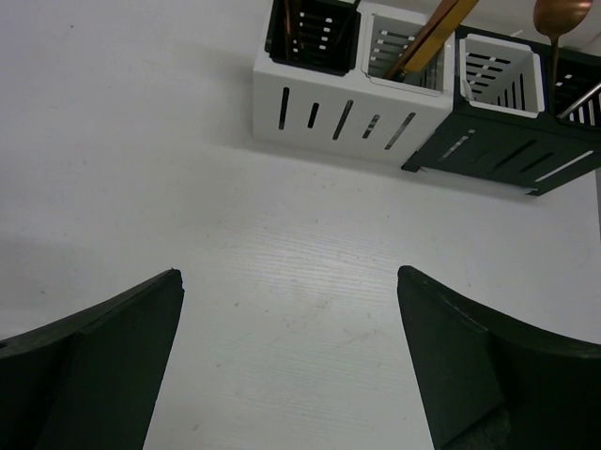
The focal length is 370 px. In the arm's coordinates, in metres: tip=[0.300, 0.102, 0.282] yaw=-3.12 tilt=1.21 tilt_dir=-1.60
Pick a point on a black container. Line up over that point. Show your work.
Black container: pixel (329, 22)
Where the gripper would land: (269, 325)
Gap right in the image ≈ 0.050 m
Gap up in the image ≈ 0.288 m
Image right, in the arm's axes = (cos(yaw), sin(yaw)) = (cos(-3.12), sin(-3.12)) = (-1.000, -0.022)
Image up, in the arm's axes = (-sin(yaw), cos(yaw)) = (0.022, -1.000)
Move = gap right · image right + gap up · image up = 0.050 · (-1.000, -0.022) + 0.288 · (0.022, -1.000) = (-0.044, -0.289) m
Goal = tip + move = (0.300, 0.102) + (-0.044, -0.289) = (0.256, -0.187) m
Distance to move = √((-0.044)² + (-0.289)²) = 0.292 m
Lined up already (within 0.02 m)? 0.292 ≥ 0.02, so no
